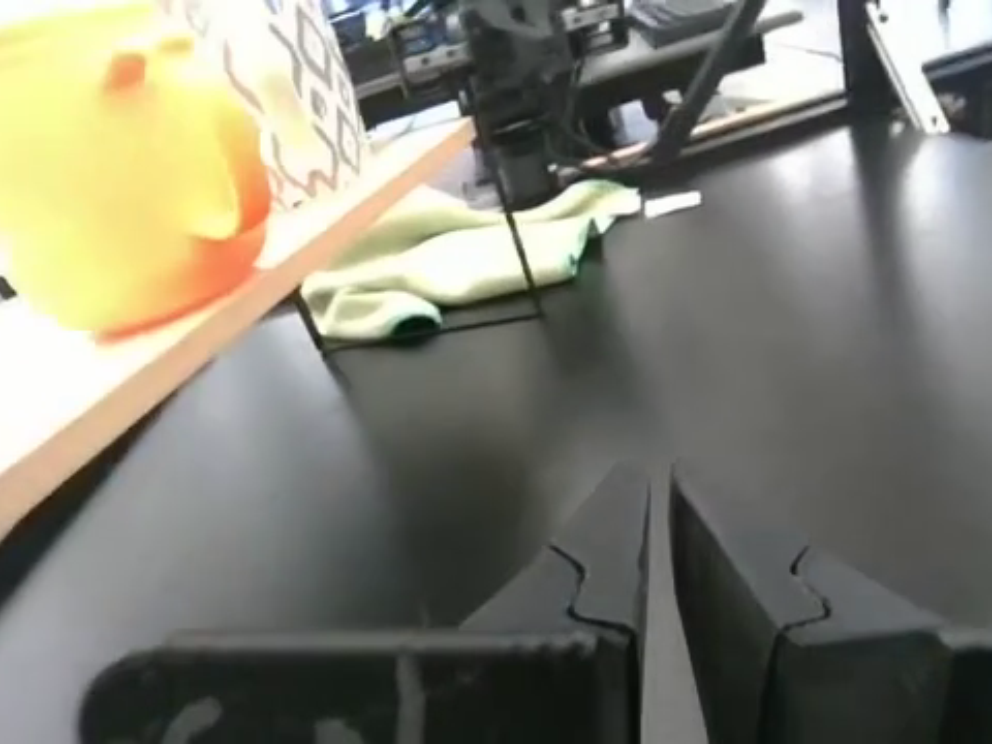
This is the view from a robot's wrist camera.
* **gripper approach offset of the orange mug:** 11 centimetres.
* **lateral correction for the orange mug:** Left by 16 centimetres.
